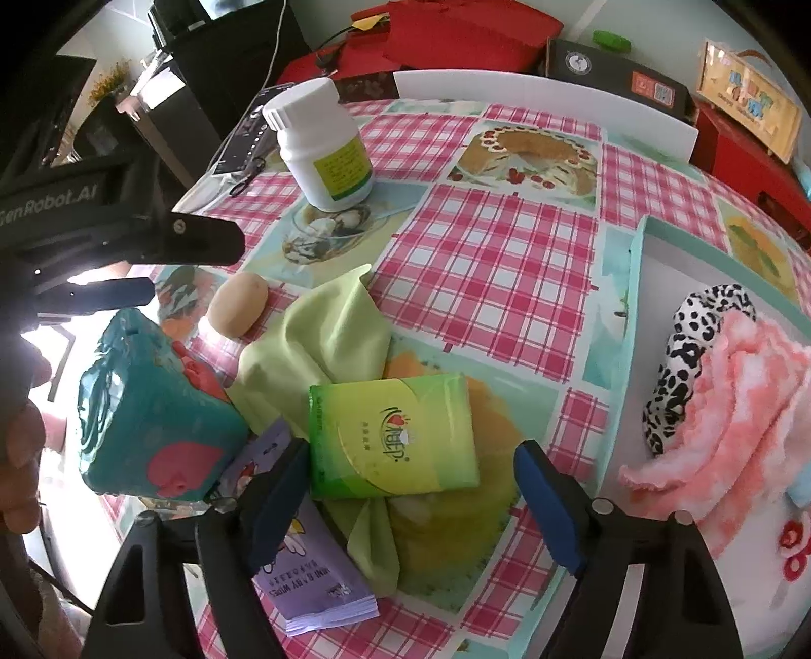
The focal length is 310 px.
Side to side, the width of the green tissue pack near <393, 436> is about 6 centimeters.
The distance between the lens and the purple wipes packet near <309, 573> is 10 centimeters.
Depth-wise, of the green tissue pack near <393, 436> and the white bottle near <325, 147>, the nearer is the green tissue pack.
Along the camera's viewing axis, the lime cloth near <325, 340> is 16 centimeters out.
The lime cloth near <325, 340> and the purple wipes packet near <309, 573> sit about 12 centimeters from each other.
